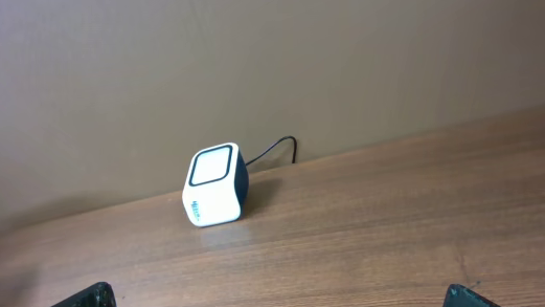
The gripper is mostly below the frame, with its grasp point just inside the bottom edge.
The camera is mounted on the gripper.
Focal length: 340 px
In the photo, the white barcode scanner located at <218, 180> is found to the left of the gripper.
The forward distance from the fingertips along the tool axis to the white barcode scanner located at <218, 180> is 39.8 cm.
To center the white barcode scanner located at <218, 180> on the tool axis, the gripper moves 9.6 cm to the left and 15.3 cm down.
